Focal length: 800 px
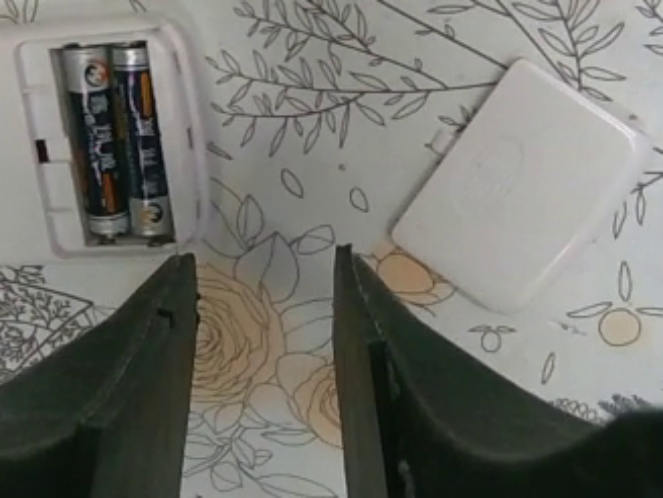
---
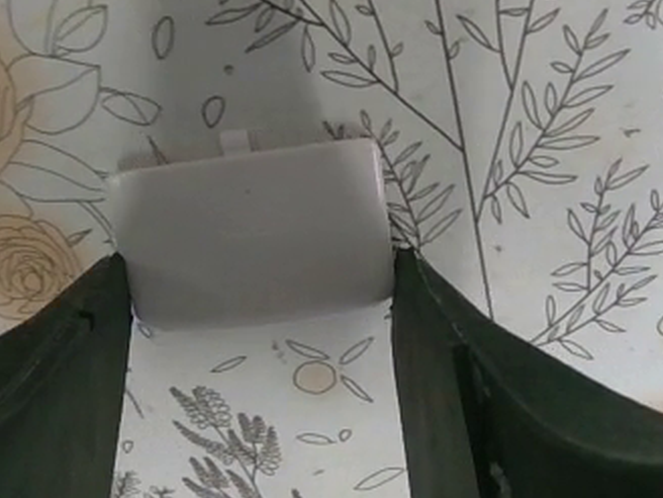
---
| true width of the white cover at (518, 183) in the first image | 1.9 inches. |
